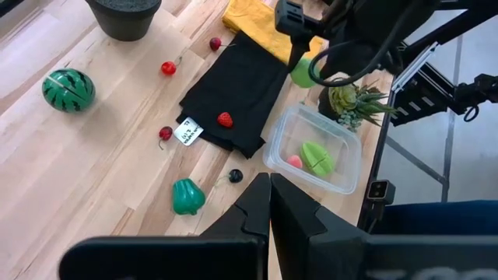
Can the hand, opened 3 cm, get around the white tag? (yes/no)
No
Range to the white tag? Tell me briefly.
Maybe 44.3 cm.
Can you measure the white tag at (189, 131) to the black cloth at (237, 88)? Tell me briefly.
It comes to 13.2 cm.
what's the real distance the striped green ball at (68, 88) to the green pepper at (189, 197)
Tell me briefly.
It comes to 22.3 cm.
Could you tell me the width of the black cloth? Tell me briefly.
I'd put it at 14.7 cm.
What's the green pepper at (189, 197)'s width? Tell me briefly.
Around 4.8 cm, I'd say.
